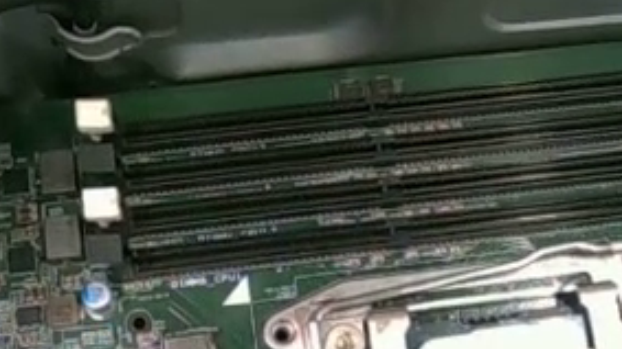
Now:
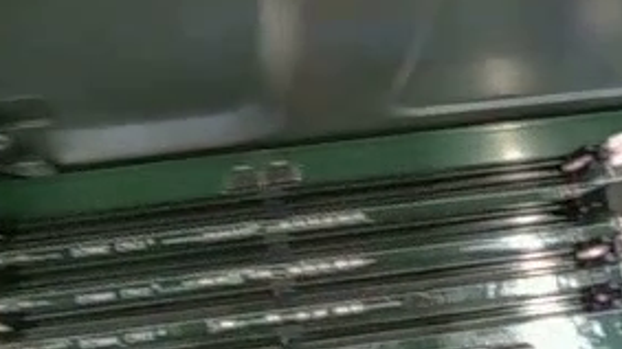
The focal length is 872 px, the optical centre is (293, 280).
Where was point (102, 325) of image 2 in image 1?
[219, 221]
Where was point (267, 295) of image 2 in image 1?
[373, 193]
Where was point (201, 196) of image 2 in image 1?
[309, 106]
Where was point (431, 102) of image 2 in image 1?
[524, 15]
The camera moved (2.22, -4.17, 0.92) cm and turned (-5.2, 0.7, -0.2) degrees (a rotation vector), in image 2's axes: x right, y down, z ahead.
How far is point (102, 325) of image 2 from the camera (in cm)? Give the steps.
Match in image 1: (219, 221)
Lens distortion: small
Corrected for the turn = (219, 221) rotated by (5.2, -0.7, 0.2) degrees = (208, 140)
Shift in y = 140 - 325 = -185 px
Pixels from centre = 140 - 280 = -140 px
Depth = (focal length × move down - pixels from centre × move ahead) / shift = (872 × (-4.17) - (-140) × 0.92) / (-185) = (-3636.24 - (-128.8)) / (-185) = -3507.44 / (-185) = 19.0 cm
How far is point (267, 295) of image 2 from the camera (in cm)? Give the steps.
Match in image 1: (373, 193)
Lens distortion: small
Corrected for the turn = (373, 193) rotated by (5.2, -0.7, 0.2) degrees = (364, 113)
Shift in y = 113 - 295 = -182 px
Pixels from centre = 113 - 280 = -167 px
Depth = (focal length × move down - pixels from centre × move ahead) / shift = (872 × (-4.17) - (-167) × 0.92) / (-182) = (-3636.24 - (-153.64)) / (-182) = -3482.6 / (-182) = 19.1 cm
